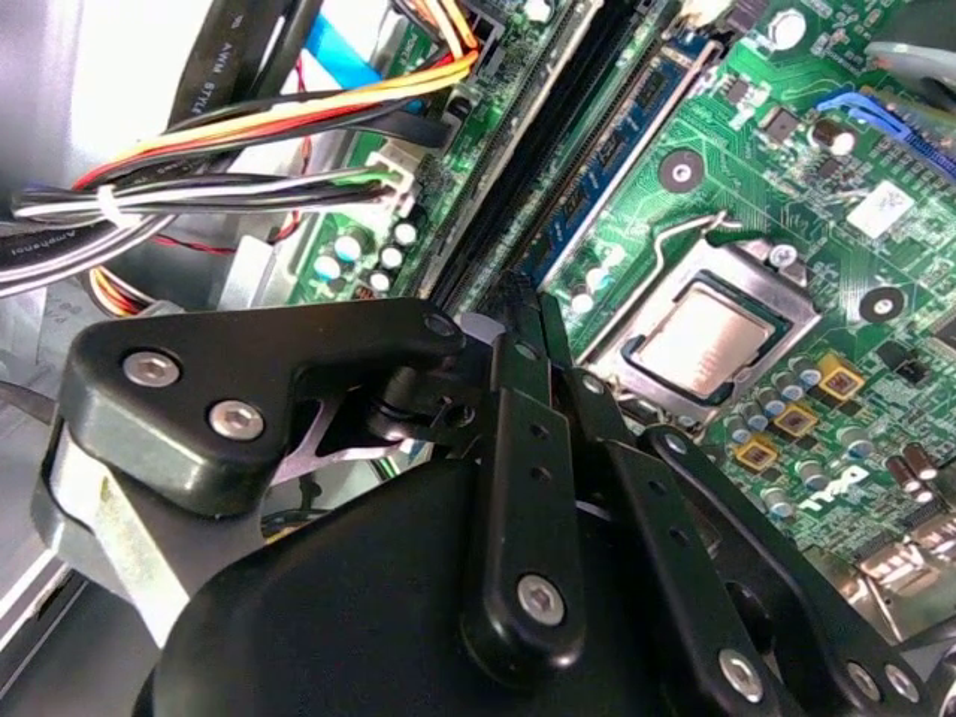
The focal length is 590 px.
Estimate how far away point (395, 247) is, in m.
0.169
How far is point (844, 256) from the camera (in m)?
0.167
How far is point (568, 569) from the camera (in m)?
0.071
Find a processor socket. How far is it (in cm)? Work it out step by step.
Pixel: (708, 336)
Edges: (669, 382), (738, 305)
Span in pixels = √((738 − 669)² + (382 − 305)²) = 103 px
True span ≈ 3.2 cm
Depth = focal length × true span / span in pixels = 590 × 3.2 / 103 = 18.3 cm
